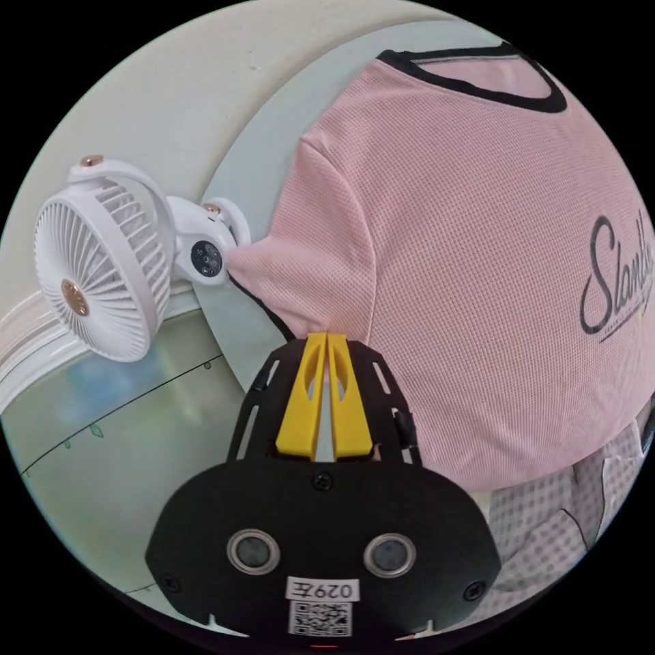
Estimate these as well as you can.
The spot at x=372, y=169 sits 5.6 inches from the camera.
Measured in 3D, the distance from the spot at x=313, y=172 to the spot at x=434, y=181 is 4.9 inches.
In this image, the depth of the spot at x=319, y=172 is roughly 6.2 inches.
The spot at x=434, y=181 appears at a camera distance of 4.8 inches.
